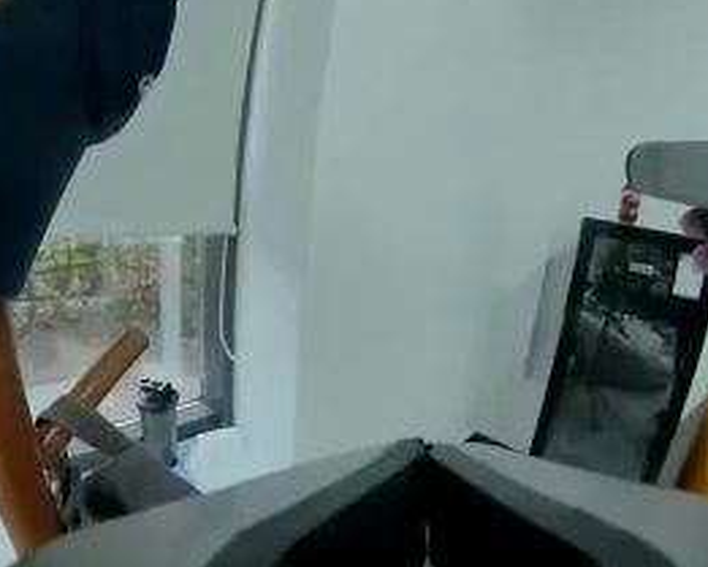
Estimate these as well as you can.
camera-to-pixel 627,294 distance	98 centimeters
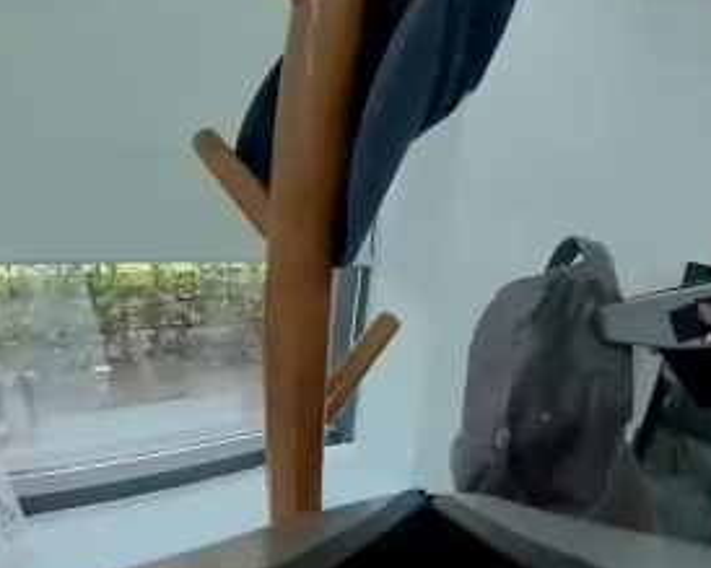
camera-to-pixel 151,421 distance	101 centimeters
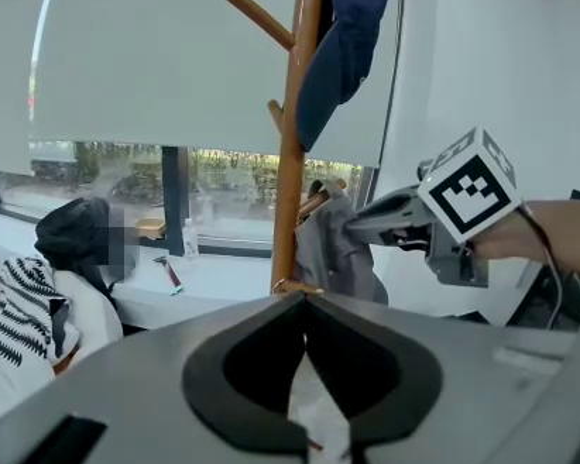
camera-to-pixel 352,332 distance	8 centimeters
